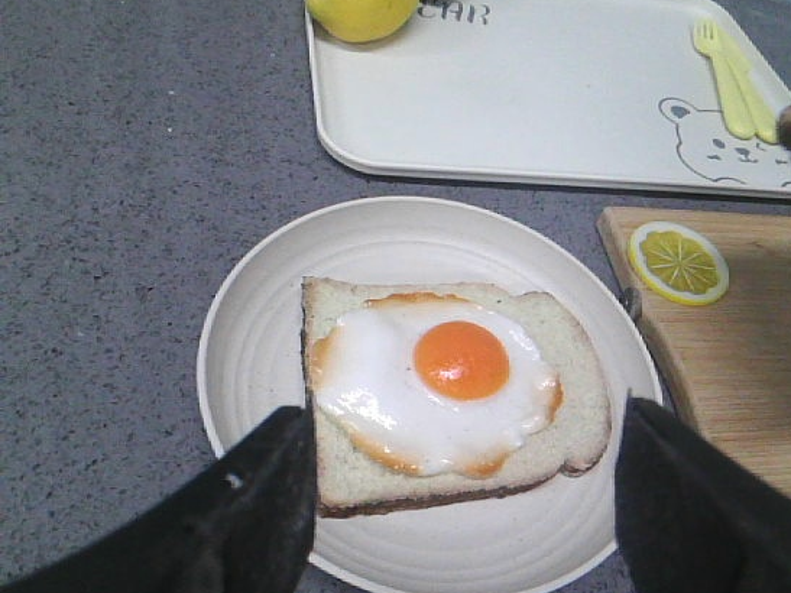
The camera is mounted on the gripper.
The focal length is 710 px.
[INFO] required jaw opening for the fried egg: 8.8cm
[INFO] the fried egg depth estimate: 30.0cm
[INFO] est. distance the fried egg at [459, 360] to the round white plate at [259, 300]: 9.5cm
